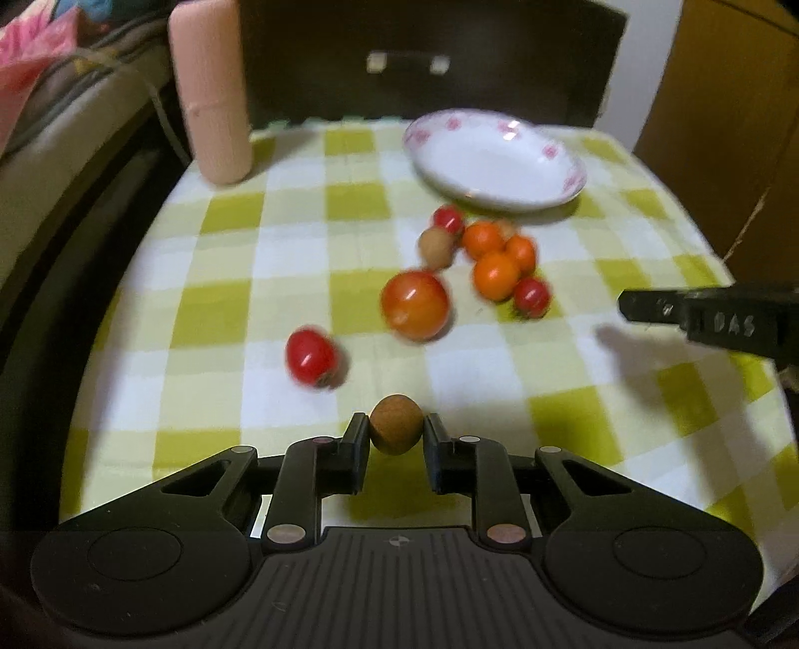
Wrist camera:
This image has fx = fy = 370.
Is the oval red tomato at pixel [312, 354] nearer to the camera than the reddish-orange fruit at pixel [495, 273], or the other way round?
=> Pretty sure it's the oval red tomato.
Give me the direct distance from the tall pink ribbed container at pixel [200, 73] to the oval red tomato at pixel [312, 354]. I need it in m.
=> Best guess: 0.252 meters.
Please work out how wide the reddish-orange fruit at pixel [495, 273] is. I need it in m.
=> roughly 0.032 meters
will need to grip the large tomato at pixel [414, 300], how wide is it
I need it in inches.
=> Around 1.6 inches, I'd say.
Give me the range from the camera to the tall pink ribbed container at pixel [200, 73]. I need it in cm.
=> The tall pink ribbed container at pixel [200, 73] sits about 21.4 centimeters away.
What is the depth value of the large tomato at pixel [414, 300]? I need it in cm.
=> About 21.4 centimeters.
